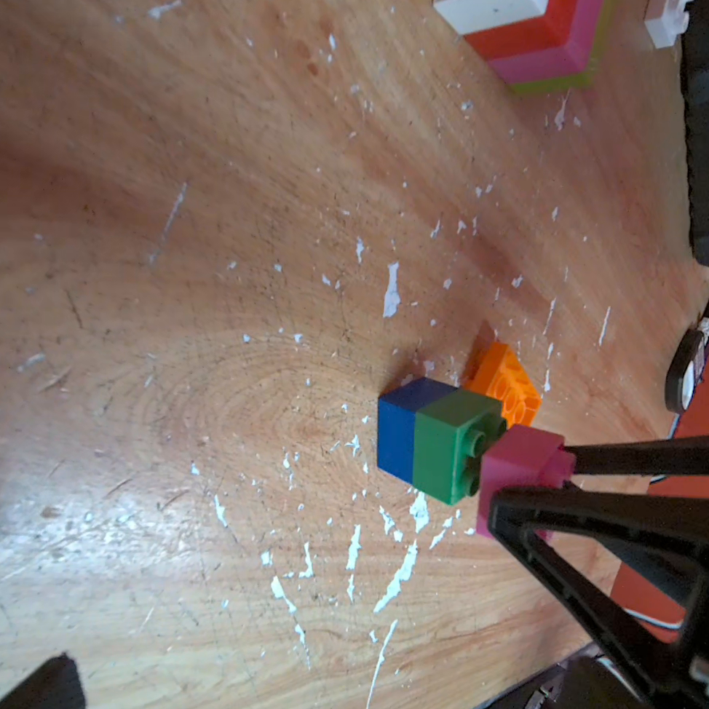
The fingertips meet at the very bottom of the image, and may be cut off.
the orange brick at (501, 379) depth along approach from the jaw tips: 0.16 m.
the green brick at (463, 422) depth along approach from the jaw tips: 0.09 m.
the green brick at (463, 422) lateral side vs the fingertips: Right.
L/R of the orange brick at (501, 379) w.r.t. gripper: Right.
